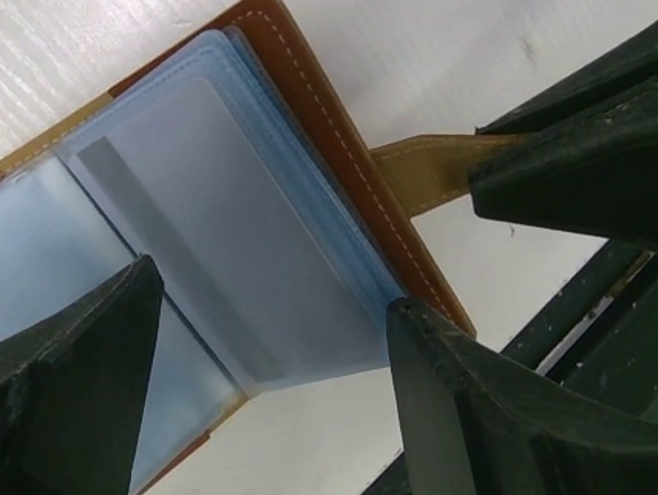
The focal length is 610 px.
How far is it, along the gripper's heading, from the fingertips to the open card holder at pixel (186, 211) in inches? Round it. Leave out the unit. -> 1
